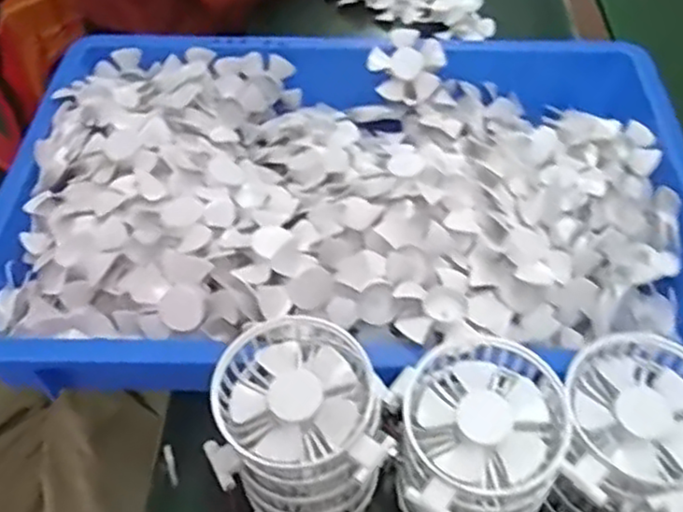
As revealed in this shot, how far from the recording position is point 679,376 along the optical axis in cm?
40.9

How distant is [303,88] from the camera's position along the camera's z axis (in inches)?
28.43

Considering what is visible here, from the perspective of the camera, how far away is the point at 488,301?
484mm

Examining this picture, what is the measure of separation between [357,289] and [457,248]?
0.280 feet

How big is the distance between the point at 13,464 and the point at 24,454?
19mm

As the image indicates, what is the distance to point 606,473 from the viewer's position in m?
0.369

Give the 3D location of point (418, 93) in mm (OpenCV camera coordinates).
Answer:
(75, -158, 676)

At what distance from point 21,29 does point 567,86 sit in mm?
1071

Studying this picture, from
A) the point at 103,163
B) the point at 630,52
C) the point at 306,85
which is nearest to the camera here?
the point at 103,163

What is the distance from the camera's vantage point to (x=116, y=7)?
3.151ft

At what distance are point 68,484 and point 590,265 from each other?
0.736 metres

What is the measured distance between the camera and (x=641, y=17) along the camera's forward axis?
103.4 centimetres

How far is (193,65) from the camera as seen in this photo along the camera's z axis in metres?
0.676

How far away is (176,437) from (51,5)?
1.106 meters

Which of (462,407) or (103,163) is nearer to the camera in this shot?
(462,407)

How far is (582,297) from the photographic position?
0.522 metres

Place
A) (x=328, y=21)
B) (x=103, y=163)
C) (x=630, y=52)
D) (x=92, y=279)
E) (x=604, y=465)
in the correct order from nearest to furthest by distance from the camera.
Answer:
(x=604, y=465) → (x=92, y=279) → (x=103, y=163) → (x=630, y=52) → (x=328, y=21)

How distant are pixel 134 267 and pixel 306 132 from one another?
0.681 feet

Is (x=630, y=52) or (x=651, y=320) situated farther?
(x=630, y=52)

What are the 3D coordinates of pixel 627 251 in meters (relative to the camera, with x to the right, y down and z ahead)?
(0.237, -0.003, 0.572)

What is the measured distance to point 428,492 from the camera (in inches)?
14.36

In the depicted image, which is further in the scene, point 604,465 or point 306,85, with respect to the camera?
point 306,85

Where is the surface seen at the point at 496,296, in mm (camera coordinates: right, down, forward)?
(109, 29, 487)
